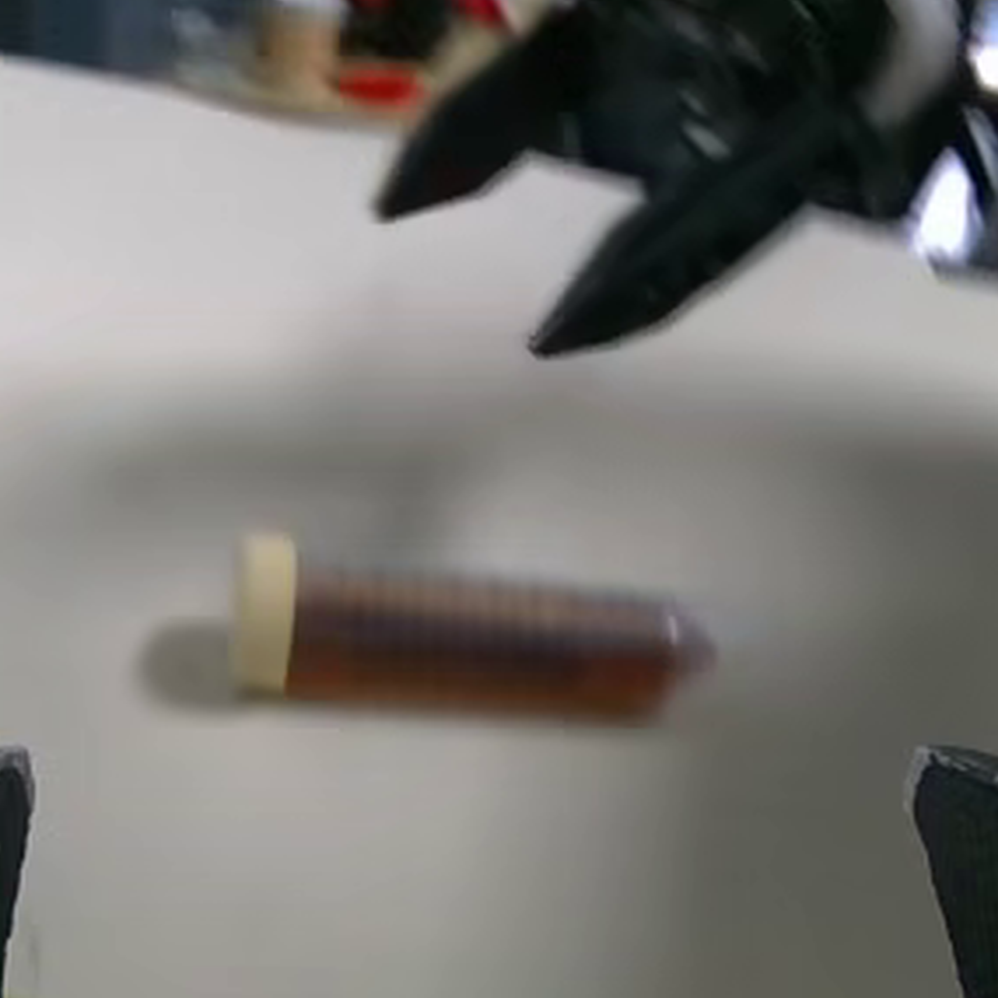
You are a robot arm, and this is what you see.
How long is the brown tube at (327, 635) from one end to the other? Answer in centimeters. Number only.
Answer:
10.4
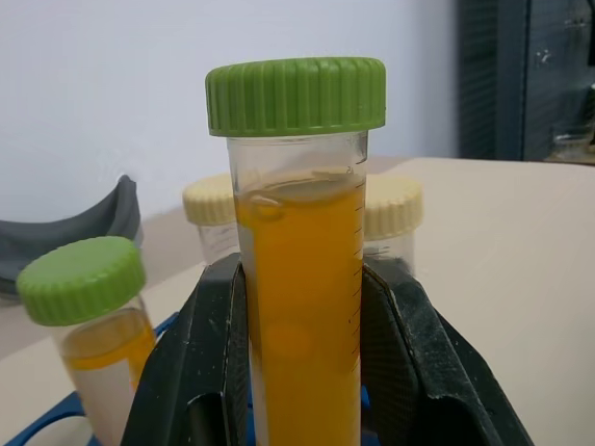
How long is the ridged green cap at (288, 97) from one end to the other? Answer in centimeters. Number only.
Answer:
3.1
